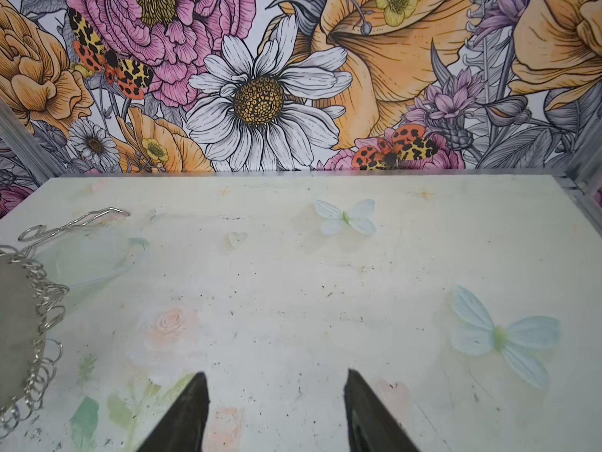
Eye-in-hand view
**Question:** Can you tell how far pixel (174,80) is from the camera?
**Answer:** About 18.9 in from the camera.

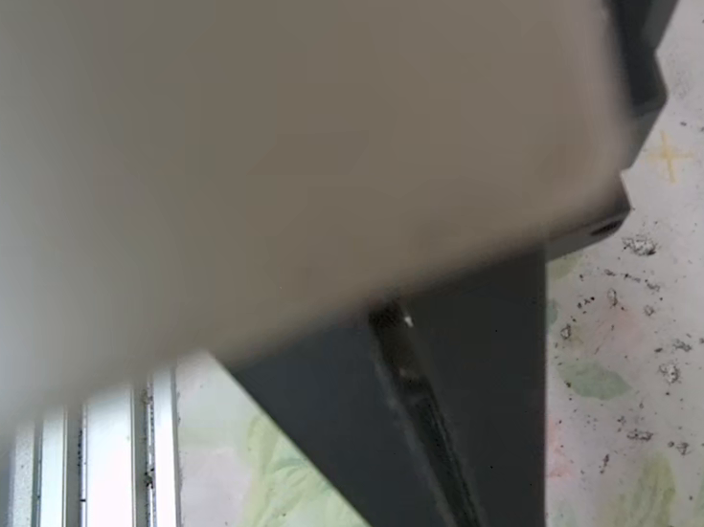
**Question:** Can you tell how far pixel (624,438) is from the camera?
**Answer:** About 11.1 in from the camera.

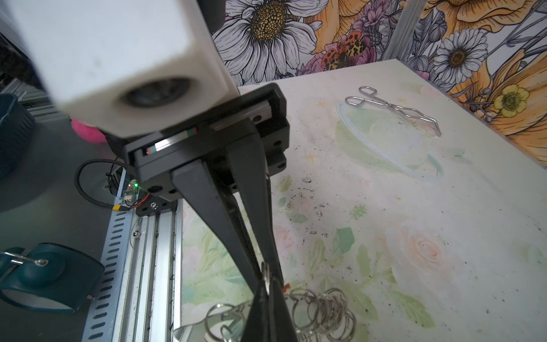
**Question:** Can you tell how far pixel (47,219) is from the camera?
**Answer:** About 14.0 in from the camera.

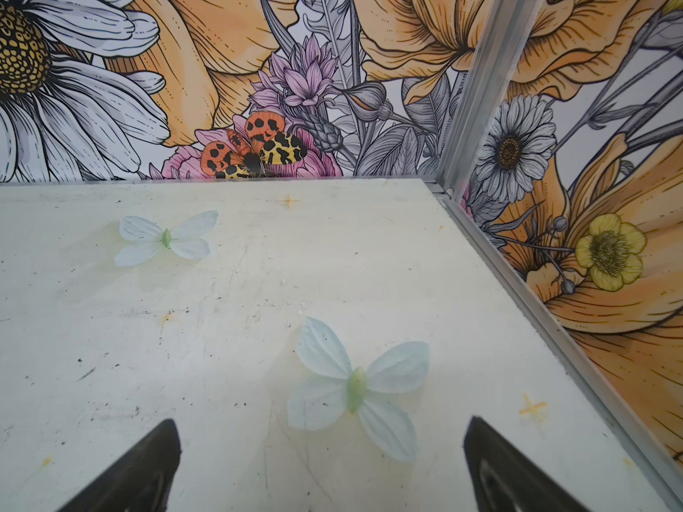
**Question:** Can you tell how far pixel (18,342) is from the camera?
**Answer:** About 7.6 in from the camera.

